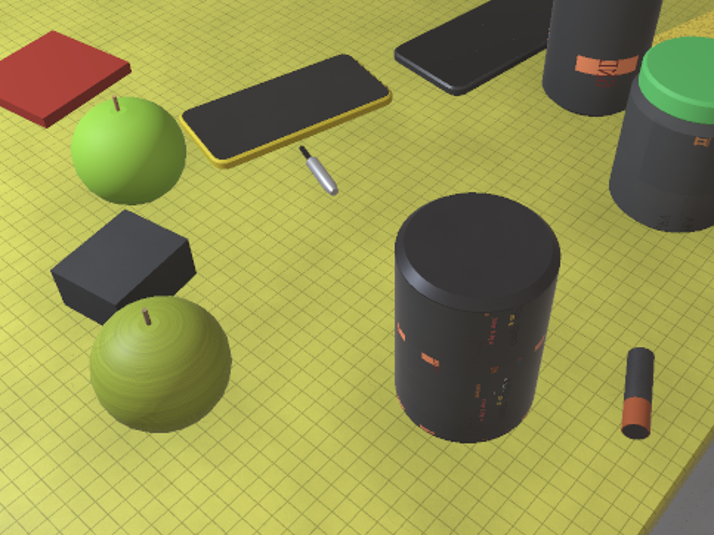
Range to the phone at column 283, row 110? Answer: 61.8 centimeters.
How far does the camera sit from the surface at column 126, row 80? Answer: 66.3 centimeters.
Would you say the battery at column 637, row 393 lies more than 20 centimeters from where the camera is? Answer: Yes.
